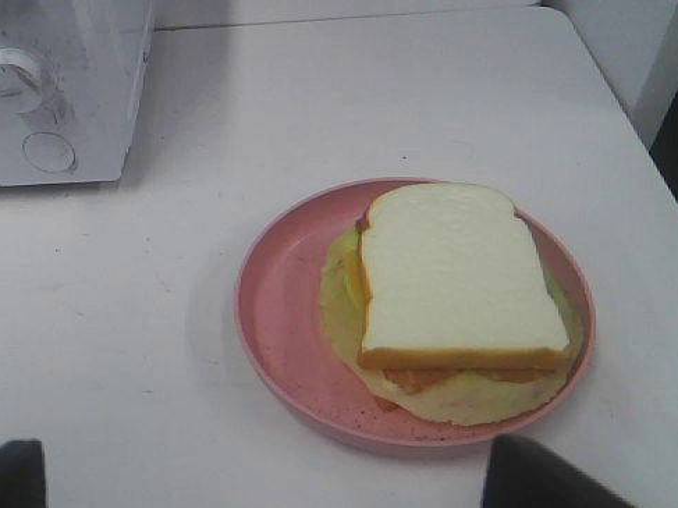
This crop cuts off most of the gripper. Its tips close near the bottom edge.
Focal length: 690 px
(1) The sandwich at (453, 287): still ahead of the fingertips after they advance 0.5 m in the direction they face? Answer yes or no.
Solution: no
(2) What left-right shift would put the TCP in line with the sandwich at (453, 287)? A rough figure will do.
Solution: right by 11 cm
